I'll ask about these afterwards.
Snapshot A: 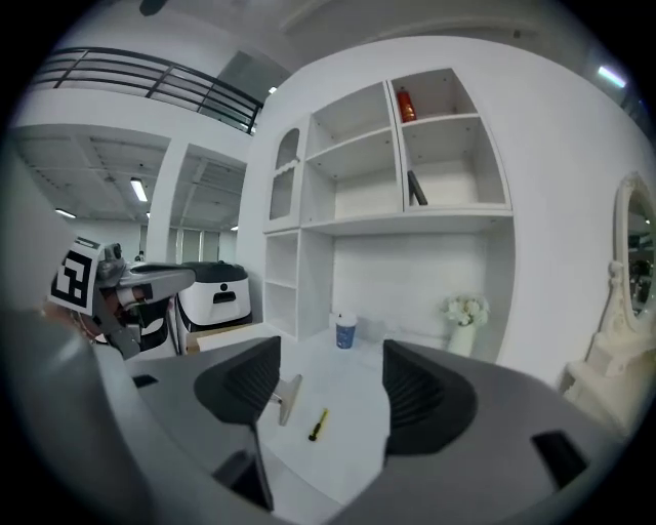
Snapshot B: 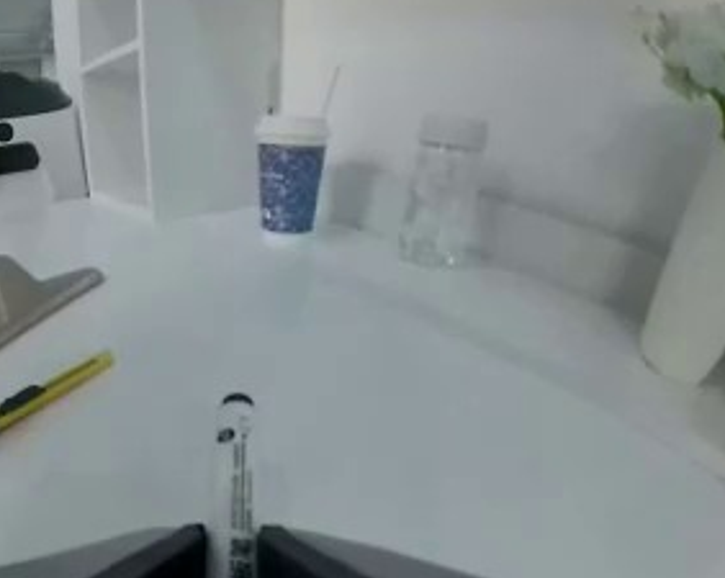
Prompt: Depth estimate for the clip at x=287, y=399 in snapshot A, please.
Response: 0.308 metres.

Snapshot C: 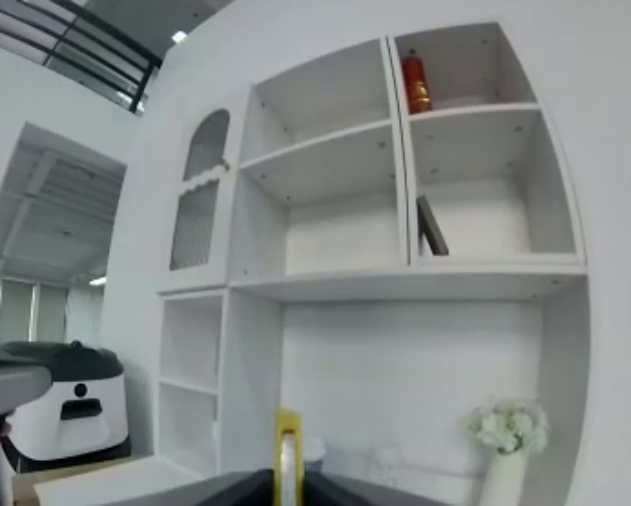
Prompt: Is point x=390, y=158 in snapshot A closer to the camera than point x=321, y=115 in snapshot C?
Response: Yes.

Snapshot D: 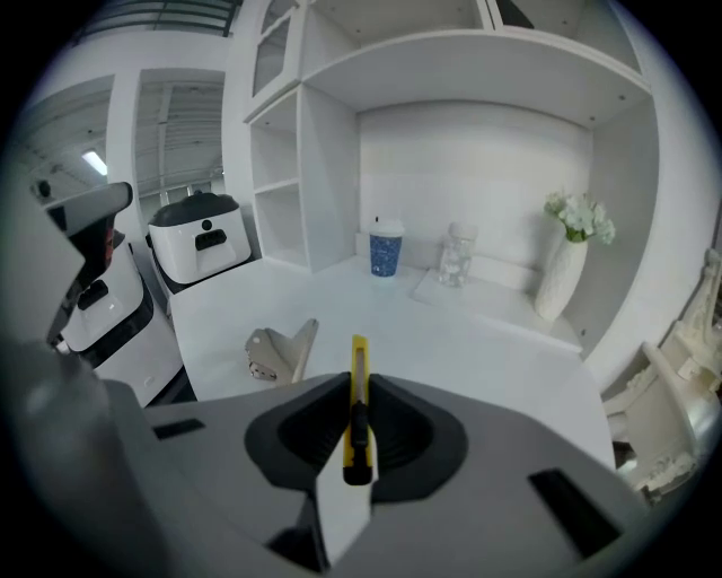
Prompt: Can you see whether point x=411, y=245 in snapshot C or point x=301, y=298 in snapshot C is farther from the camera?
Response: Point x=301, y=298 in snapshot C.

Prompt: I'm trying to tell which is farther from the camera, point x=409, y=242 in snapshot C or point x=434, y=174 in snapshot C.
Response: Point x=434, y=174 in snapshot C.

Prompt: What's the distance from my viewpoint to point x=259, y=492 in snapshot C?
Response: 0.073 metres.

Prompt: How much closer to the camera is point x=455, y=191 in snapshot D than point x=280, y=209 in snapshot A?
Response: 0.299 metres.

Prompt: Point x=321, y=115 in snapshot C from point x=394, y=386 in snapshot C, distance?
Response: 0.868 metres.

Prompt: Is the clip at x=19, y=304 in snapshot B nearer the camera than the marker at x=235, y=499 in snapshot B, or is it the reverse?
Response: The marker.

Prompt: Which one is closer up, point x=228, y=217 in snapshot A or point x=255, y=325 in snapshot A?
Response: Point x=255, y=325 in snapshot A.

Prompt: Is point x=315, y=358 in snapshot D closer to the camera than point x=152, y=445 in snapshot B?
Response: No.

